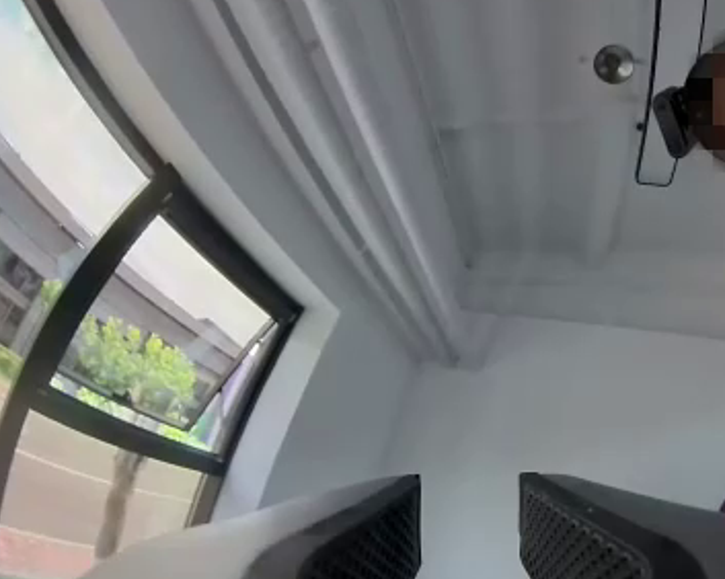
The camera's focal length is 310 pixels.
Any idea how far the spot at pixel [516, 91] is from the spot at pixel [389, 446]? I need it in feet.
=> 8
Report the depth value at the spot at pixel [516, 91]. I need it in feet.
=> 5
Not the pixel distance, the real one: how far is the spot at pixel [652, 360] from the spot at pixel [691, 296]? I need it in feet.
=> 3
